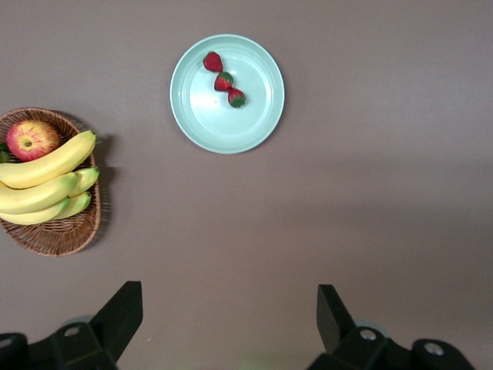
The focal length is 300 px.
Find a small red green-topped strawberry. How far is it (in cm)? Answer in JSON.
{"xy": [236, 98], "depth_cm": 50.9}
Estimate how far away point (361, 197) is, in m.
0.575
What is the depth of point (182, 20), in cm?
51.6
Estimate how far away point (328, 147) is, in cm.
55.7
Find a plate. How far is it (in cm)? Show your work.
Pixel: (223, 129)
Edge pixels: (227, 34), (227, 153)
Apparent size = 153 - 34 = 119 px
Actual size ~ 20.1 cm
Depth = focal length * actual size / apparent size = 300 * 20.1 / 119 = 50.7 cm
